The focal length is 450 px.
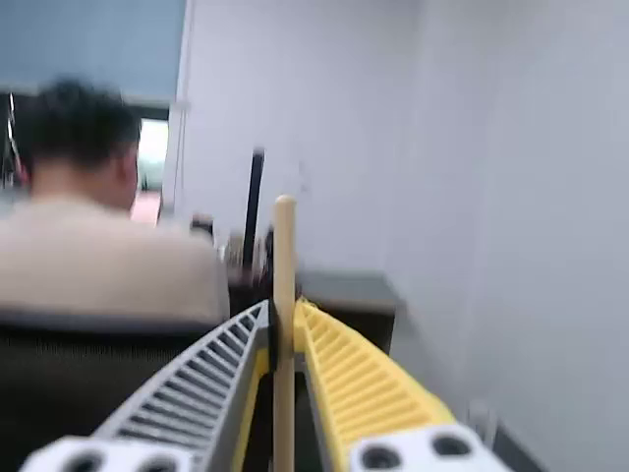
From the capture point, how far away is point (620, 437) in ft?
3.130

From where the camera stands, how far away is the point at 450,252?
1.687 meters

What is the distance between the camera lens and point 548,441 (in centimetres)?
120.9

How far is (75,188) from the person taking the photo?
659 mm

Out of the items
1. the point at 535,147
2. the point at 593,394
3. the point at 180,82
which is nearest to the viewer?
the point at 593,394

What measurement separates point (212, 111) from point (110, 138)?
135.1 centimetres

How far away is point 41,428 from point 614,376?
1094 millimetres

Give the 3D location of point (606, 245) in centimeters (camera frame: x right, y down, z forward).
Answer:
(68.8, 3.5, 101.9)

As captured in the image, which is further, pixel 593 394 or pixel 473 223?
pixel 473 223

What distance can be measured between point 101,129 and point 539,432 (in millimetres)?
1333

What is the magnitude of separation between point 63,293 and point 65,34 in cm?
186.5

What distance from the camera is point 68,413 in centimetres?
43.6

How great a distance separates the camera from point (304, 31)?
6.275ft

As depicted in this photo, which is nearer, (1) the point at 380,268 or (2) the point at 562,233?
(2) the point at 562,233

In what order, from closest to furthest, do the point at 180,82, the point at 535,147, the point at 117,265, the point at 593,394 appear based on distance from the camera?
the point at 117,265 < the point at 593,394 < the point at 535,147 < the point at 180,82

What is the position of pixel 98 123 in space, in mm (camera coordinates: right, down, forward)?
(-301, -156, 659)

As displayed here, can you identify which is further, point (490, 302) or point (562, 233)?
point (490, 302)

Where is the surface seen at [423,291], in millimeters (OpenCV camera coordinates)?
(484, 249, 1816)

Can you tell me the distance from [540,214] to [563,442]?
1.970ft

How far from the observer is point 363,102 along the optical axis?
1906 millimetres

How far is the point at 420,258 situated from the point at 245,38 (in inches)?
46.83

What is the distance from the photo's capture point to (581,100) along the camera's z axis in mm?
1106

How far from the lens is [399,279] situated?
192.7 centimetres
